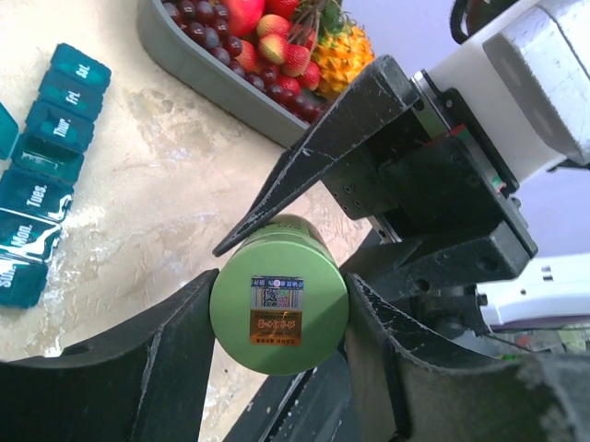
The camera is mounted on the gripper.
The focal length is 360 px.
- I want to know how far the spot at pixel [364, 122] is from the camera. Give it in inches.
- 5.5 inches
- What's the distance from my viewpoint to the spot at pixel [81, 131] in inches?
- 10.5 inches
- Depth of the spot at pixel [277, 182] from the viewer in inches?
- 6.5 inches
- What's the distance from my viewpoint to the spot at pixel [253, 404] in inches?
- 13.0 inches
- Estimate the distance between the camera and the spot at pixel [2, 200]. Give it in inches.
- 8.6 inches
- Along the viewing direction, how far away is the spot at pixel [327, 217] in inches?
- 19.7 inches
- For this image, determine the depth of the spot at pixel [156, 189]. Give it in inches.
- 12.7 inches
